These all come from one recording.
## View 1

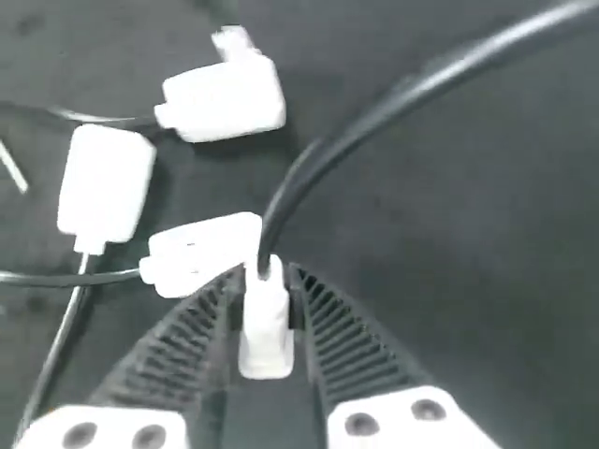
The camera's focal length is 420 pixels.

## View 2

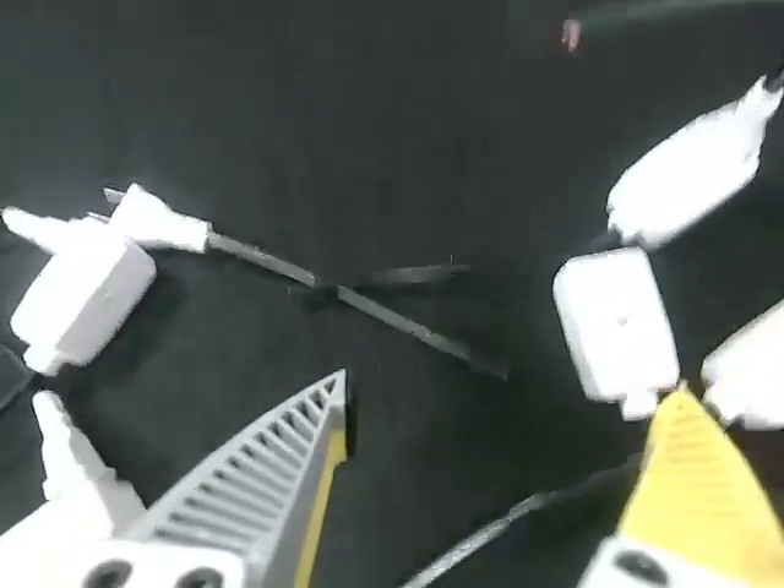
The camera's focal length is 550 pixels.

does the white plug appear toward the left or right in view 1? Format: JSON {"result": "left"}
